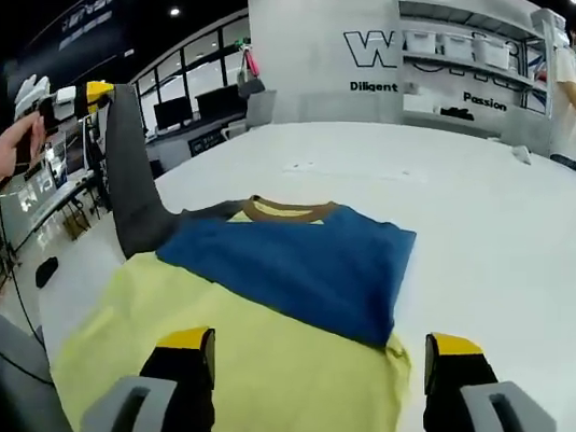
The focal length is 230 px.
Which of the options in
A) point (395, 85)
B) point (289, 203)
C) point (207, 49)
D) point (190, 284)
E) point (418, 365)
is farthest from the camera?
point (207, 49)

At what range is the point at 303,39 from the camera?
6.709ft

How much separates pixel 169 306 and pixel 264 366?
12.2cm

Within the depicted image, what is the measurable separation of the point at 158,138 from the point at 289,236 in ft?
8.60

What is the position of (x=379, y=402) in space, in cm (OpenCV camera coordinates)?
(5.6, 12.1, 10.2)

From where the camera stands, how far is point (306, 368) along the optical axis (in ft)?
0.45

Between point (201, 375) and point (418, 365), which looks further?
point (418, 365)

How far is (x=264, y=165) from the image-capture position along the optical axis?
529 mm

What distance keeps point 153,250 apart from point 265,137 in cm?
65.7

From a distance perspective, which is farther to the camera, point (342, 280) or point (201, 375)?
point (342, 280)

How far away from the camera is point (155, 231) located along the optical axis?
310 mm

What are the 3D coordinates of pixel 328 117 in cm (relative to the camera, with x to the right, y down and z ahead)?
(20.3, -52.0, 110.7)

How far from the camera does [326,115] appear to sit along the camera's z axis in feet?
3.63

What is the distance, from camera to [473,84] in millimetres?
1508

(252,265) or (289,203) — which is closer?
(252,265)

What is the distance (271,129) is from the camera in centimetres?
96.8

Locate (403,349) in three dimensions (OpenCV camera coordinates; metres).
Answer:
(0.079, 0.094, 0.125)

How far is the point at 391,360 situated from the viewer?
0.406 ft

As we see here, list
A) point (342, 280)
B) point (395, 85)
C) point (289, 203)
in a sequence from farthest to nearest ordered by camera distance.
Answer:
point (395, 85)
point (289, 203)
point (342, 280)

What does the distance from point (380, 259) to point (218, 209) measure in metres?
0.26

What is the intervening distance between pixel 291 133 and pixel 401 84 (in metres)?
1.40

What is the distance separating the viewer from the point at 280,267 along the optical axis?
0.727 feet
